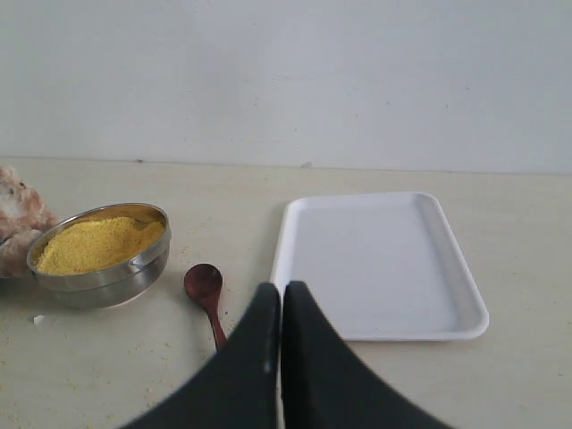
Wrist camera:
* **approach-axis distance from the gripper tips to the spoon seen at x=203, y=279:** 304 millimeters.
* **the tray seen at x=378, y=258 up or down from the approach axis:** Down.
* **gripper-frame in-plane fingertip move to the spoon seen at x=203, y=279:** Left: 81 millimeters, down: 173 millimeters.
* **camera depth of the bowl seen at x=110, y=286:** 418 millimeters.
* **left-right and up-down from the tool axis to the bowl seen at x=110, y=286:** Left: 160 millimeters, down: 154 millimeters.
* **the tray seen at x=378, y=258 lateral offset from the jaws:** Right: 108 millimeters.
